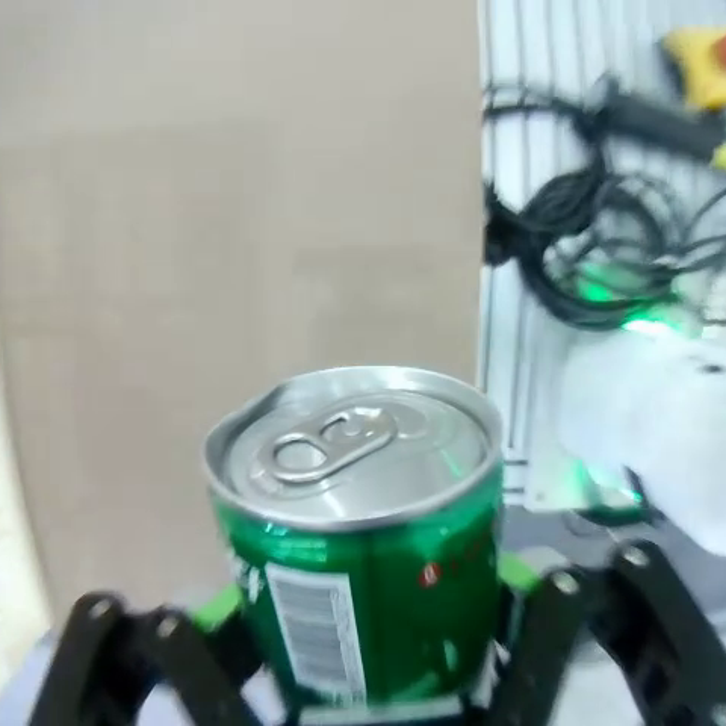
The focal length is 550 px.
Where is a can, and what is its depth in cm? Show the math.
Position in the image: (356, 477)
Edge pixels: (226, 536), (496, 536)
Apparent span = 496 − 226 = 270 px
True span ≈ 5.1 cm
Depth = focal length × true span ÷ apparent span = 550 × 5.1 ÷ 270 = 10.4 cm
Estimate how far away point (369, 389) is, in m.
0.125
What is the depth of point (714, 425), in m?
0.274
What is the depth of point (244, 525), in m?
0.093
